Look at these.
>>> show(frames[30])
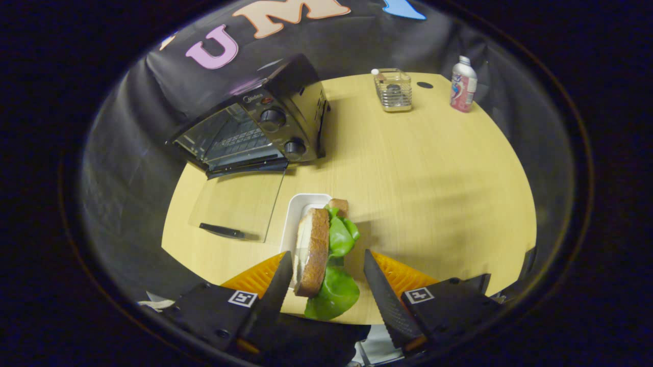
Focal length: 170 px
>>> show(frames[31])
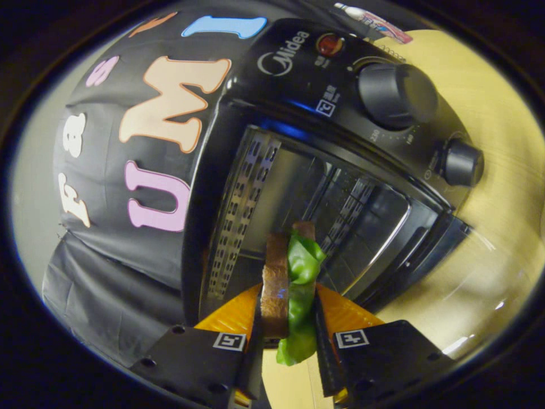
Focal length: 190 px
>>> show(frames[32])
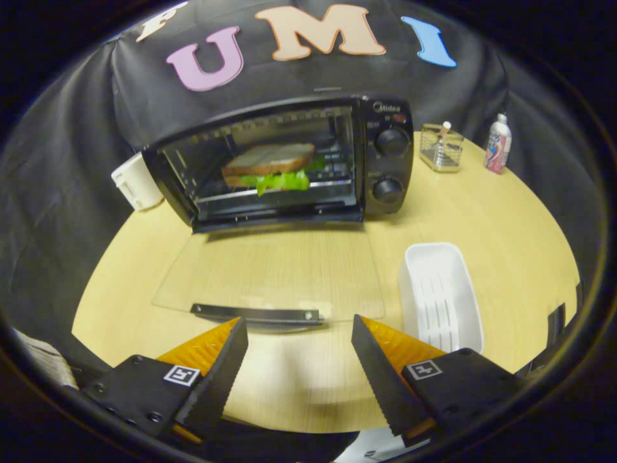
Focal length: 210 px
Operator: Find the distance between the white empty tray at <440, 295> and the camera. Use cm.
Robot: 19.8 cm.
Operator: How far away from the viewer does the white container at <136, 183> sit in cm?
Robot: 38.7 cm.
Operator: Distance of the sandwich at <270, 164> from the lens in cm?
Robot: 26.5 cm.
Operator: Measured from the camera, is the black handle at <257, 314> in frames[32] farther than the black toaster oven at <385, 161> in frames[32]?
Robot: No.
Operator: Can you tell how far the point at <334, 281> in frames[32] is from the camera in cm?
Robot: 24.4 cm.
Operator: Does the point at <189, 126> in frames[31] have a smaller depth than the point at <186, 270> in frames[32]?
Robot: No.
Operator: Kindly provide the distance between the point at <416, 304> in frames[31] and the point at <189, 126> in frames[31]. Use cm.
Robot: 65.6 cm.
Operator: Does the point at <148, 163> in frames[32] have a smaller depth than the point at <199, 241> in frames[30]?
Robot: Yes.
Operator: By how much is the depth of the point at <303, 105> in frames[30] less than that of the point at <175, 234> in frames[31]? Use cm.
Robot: 42.8 cm.
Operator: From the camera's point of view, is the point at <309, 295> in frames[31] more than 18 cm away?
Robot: No.
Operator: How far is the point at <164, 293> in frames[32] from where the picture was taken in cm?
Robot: 25.1 cm.
